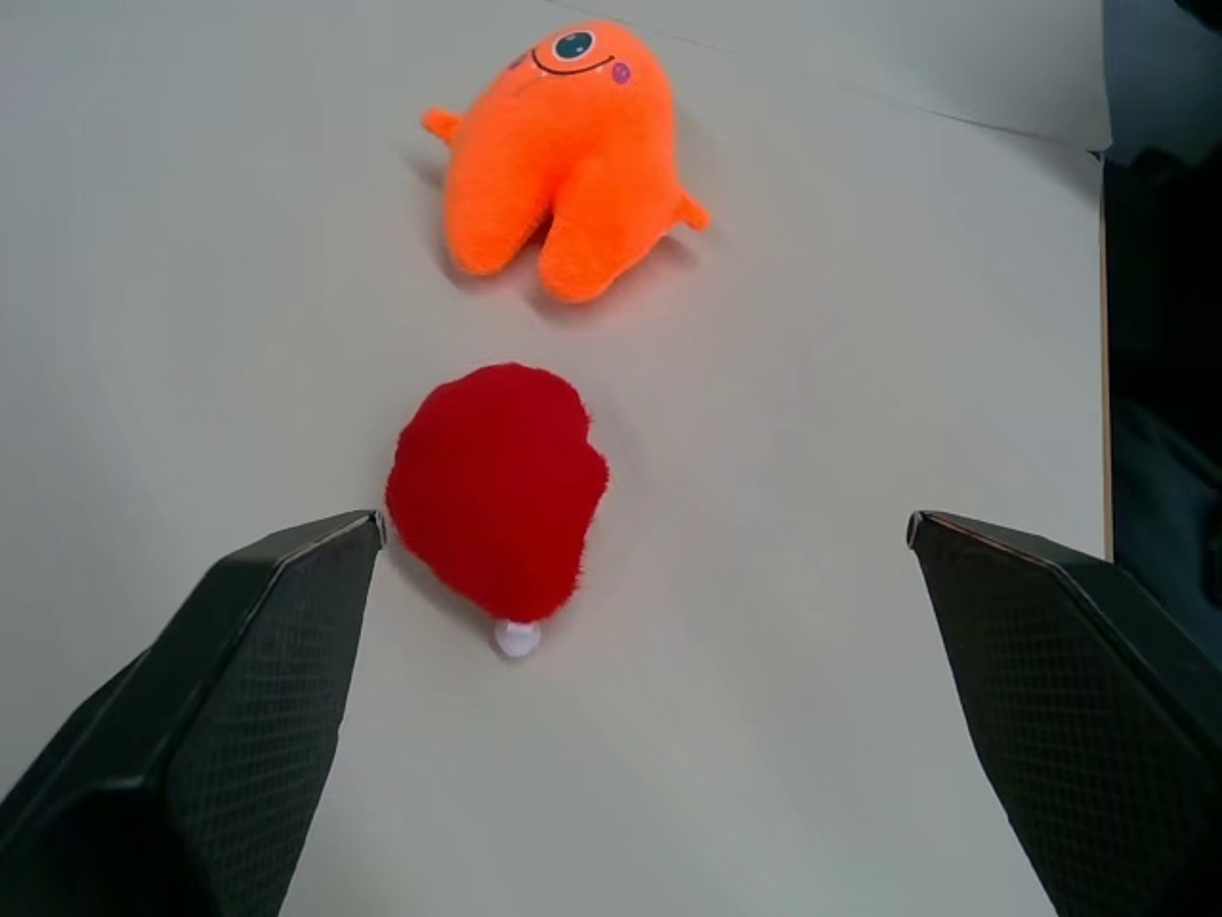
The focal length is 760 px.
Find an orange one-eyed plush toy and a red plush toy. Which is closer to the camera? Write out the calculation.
Orange one-eyed plush toy: at (562, 153), depth ≈ 27.3 cm
Red plush toy: at (499, 488), depth ≈ 21.2 cm
Compare the depths: 21.2 < 27.3
Closer: red plush toy
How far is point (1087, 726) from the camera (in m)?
0.067
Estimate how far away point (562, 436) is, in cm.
22.5
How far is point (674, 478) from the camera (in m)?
0.266
